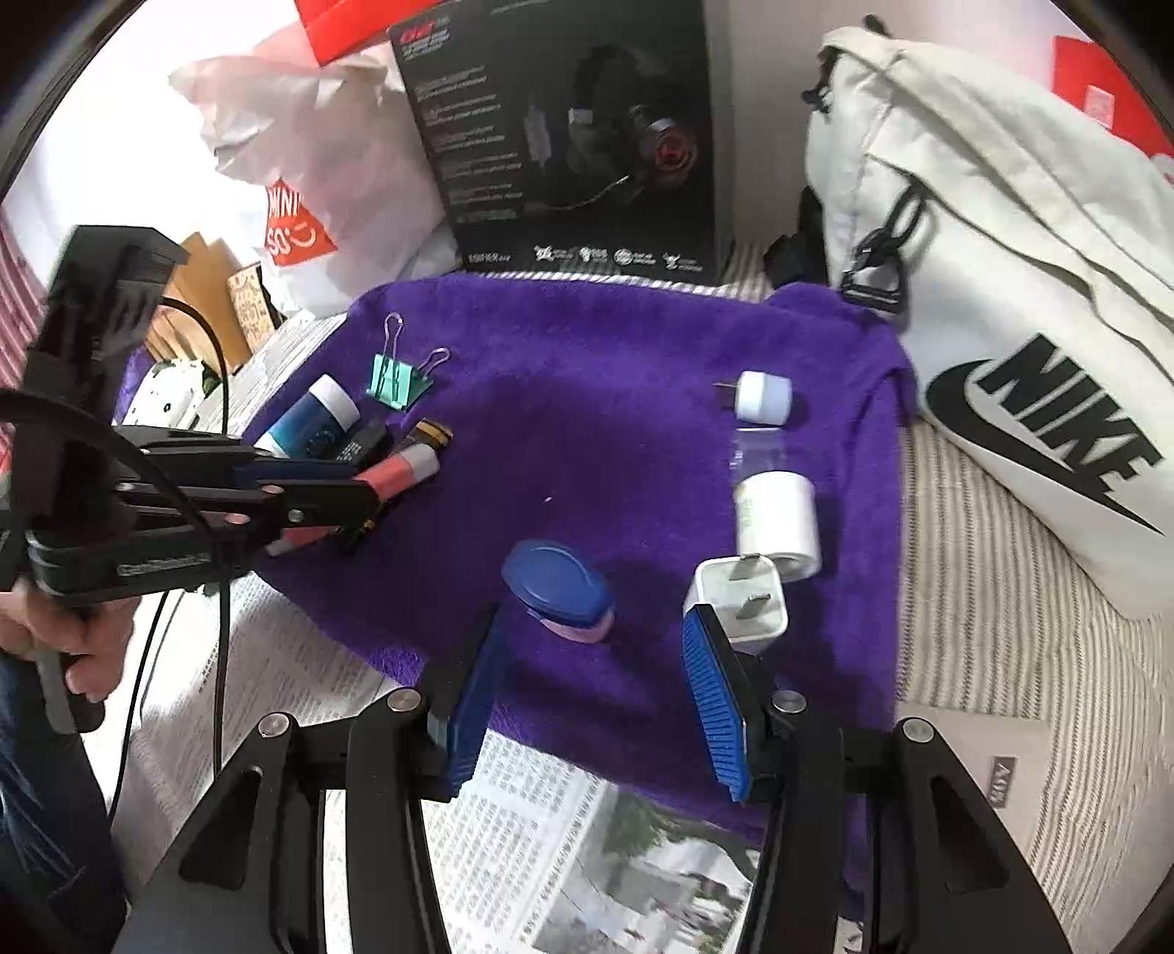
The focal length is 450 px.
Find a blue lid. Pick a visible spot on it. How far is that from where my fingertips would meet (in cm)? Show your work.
Where the fingertips would meet: at (601, 624), depth ≈ 12.9 cm
Blue lid: at (544, 574), depth ≈ 13.5 cm
Ahead = object depth − fingertip depth = 13.5 − 12.9 = 0.6 cm
Right of the fingertips ≈ -1.7 cm
Down from the fingertips ≈ -1.4 cm
Distance = √(ahead² + right² + down²) = √(0.6² + (-1.7)² + (-1.4)²) = 2.3 cm
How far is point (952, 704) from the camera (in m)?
0.118
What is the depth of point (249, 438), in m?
0.212
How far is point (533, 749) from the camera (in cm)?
13.9
